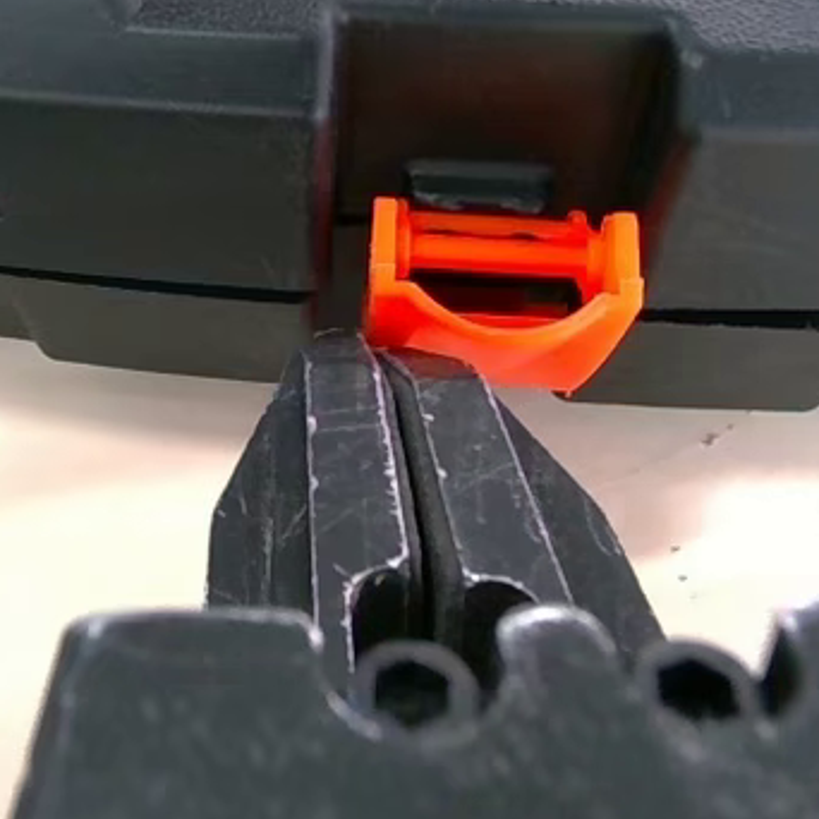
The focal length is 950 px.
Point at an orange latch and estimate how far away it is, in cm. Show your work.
Position in the image: (549, 350)
Edge pixels: (370, 288), (640, 305)
Span in the image = √((640 − 370)² + (305 − 288)²) = 271 px
True span ≈ 2.7 cm
Depth = focal length × true span ÷ span in the image = 950 × 2.7 ÷ 271 = 9.5 cm
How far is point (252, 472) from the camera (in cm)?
7.2
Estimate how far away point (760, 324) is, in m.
0.11
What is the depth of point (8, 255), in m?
0.11
